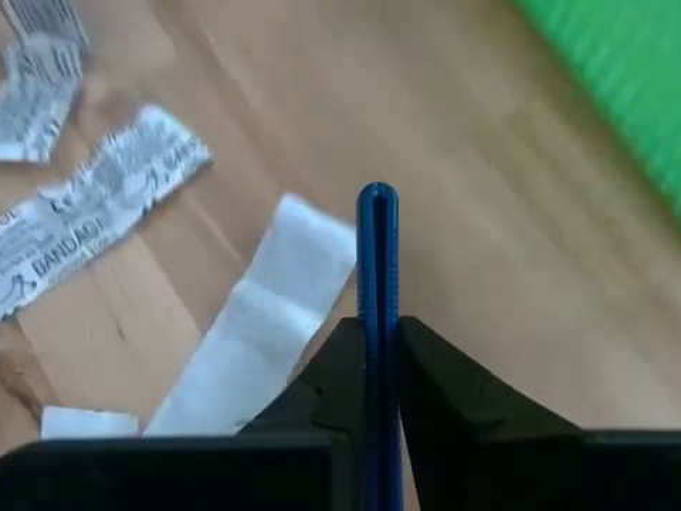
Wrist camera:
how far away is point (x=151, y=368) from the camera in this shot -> ~13.3 cm
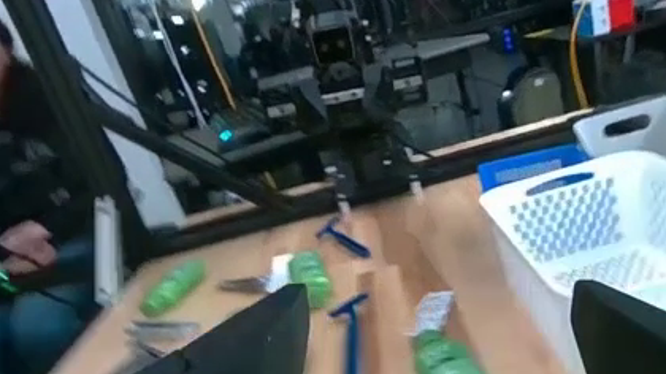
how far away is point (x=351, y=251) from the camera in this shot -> ~60.5 cm
